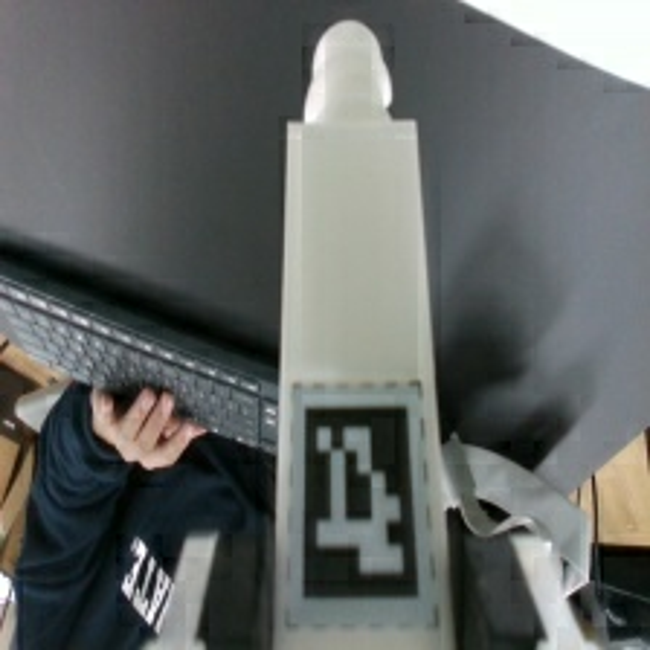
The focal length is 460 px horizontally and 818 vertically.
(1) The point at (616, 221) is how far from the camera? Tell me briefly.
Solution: 301 millimetres from the camera.
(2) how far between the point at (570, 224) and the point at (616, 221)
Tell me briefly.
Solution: 27 millimetres or so.
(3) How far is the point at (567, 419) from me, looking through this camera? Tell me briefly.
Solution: About 438 millimetres from the camera.
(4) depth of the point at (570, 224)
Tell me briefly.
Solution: Roughly 309 millimetres.
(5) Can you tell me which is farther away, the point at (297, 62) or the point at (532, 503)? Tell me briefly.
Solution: Probably the point at (532, 503).
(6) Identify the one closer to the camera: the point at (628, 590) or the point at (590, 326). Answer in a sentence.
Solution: It's the point at (590, 326).
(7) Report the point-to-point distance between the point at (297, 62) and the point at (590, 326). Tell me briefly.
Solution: Close to 255 millimetres.
